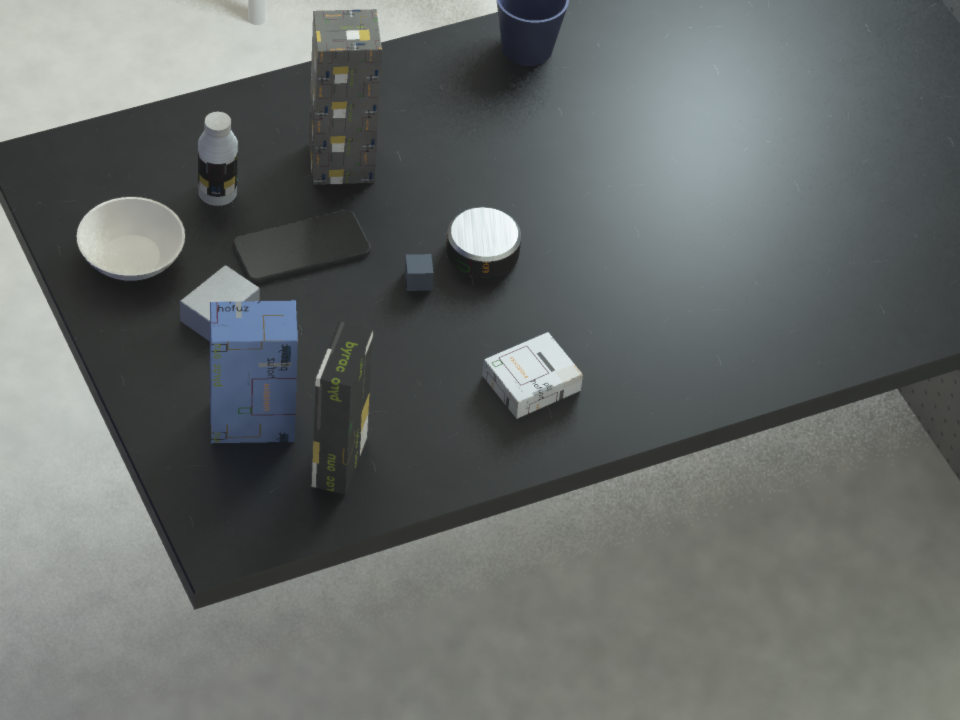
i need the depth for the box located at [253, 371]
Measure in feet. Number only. 11.4
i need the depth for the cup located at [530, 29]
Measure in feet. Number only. 12.8
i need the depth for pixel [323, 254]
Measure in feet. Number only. 12.3
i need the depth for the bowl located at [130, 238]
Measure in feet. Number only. 12.3
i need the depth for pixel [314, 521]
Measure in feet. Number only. 11.5
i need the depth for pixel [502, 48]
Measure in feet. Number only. 13.1
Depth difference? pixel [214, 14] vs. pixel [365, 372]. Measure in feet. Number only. 4.9
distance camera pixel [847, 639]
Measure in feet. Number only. 13.9
